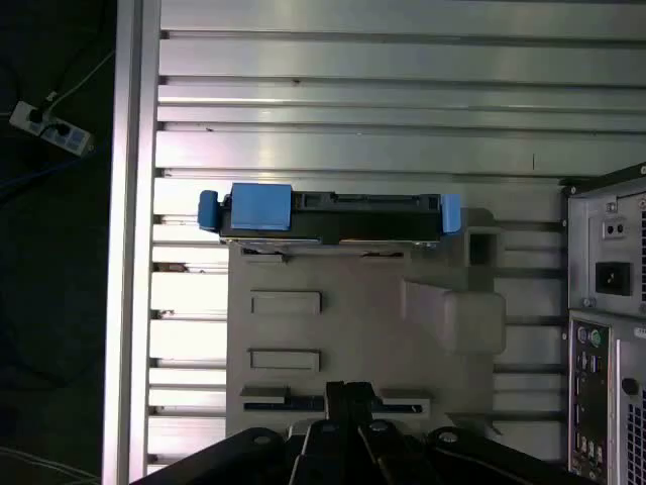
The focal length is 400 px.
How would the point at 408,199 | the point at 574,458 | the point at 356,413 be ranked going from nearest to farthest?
the point at 356,413 < the point at 408,199 < the point at 574,458

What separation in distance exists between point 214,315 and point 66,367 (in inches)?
42.40

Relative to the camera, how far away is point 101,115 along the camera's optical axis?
116.5cm

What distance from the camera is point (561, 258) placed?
0.334 metres

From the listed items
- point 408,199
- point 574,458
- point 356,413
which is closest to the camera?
point 356,413

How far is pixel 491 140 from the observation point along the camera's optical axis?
0.336m

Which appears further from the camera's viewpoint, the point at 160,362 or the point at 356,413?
the point at 160,362

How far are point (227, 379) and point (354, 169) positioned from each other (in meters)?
0.202

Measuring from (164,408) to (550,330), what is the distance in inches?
13.06

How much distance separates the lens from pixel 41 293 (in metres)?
1.146

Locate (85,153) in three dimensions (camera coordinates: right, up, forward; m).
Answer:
(-0.684, 0.273, 1.154)

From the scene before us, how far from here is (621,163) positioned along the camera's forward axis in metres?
0.337

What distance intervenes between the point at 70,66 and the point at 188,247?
117.3 centimetres

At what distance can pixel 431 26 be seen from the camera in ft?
1.113

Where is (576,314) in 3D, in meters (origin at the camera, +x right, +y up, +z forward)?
(0.204, -0.054, 0.315)

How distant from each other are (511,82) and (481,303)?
24.1 cm

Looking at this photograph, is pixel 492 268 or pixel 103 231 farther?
pixel 103 231

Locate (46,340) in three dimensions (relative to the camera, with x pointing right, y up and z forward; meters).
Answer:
(-0.790, -0.268, 1.144)

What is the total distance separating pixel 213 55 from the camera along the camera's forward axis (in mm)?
340

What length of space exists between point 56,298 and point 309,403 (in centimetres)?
112.9

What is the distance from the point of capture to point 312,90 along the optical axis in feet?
1.116

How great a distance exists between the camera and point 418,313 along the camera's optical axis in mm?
278

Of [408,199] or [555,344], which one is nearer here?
[408,199]
